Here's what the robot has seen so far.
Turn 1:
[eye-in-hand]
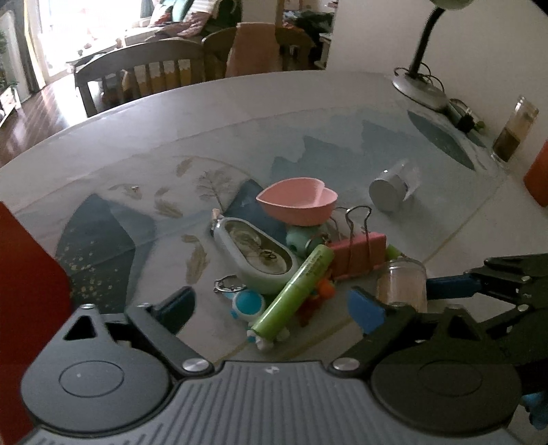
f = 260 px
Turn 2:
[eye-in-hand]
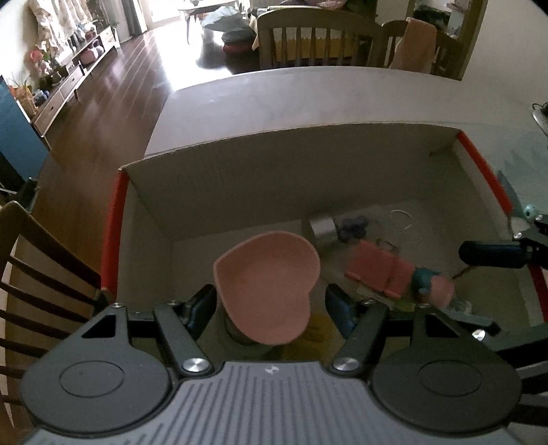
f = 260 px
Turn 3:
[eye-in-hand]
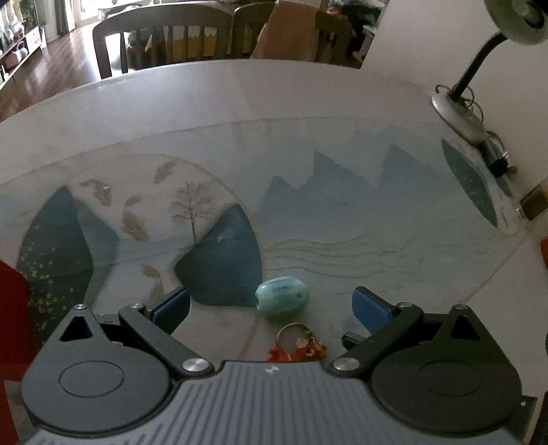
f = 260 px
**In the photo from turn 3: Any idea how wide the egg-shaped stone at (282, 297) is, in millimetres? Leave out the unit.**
38

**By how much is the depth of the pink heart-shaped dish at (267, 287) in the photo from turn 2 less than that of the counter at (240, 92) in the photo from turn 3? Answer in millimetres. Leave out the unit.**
164

